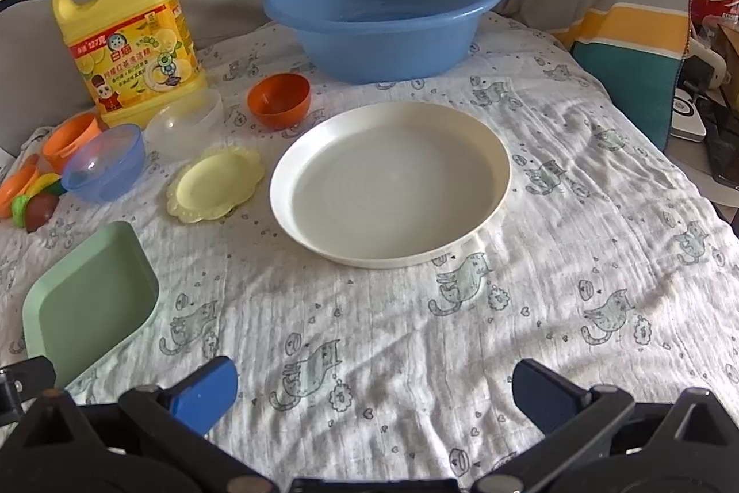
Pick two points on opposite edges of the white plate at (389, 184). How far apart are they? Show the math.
Physical size: about 18.7 cm
Edge pixels: (269, 199), (510, 171)
Size in the image = sqrt((510 - 269)^2 + (199 - 171)^2) = 243 px
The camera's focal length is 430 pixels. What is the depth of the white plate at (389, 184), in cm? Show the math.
Depth = focal length * physical size / size in the image = 430 * 18.7 / 243 = 33.1 cm
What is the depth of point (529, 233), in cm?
28.7
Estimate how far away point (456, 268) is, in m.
0.278
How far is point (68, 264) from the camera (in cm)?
32.7
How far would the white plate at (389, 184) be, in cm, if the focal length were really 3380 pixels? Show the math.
Depth = focal length * physical size / size in the image = 3380 * 18.7 / 243 = 260.1 cm
